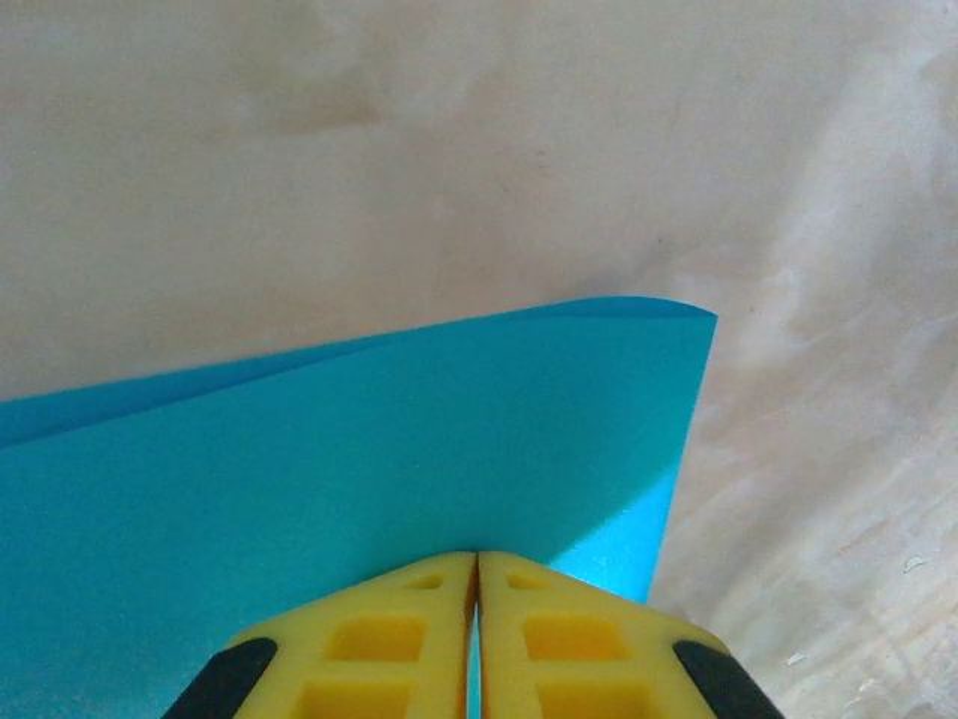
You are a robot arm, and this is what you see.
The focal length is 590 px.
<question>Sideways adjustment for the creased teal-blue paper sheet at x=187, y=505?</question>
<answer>Roughly 3.2 centimetres left.</answer>
